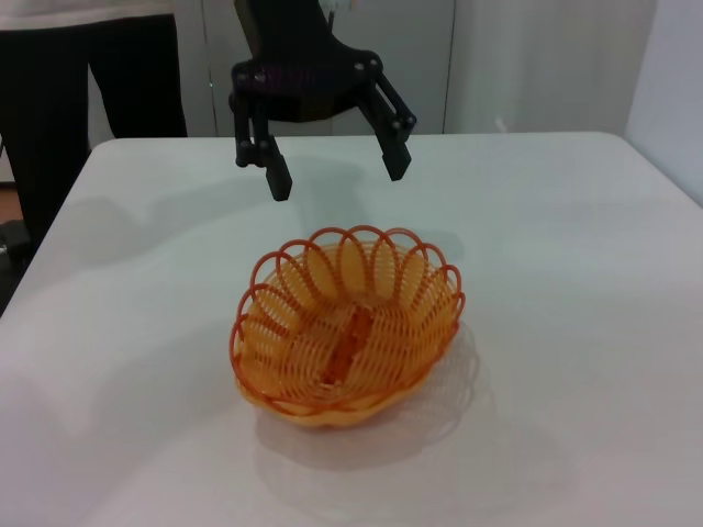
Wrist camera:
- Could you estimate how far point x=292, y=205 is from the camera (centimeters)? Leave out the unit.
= 63.4
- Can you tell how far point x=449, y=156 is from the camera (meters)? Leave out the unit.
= 0.752
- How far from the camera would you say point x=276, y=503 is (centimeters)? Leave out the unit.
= 35.8
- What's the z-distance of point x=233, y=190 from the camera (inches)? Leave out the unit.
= 25.7
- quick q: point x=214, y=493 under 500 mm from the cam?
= yep
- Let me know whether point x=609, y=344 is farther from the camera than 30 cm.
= yep
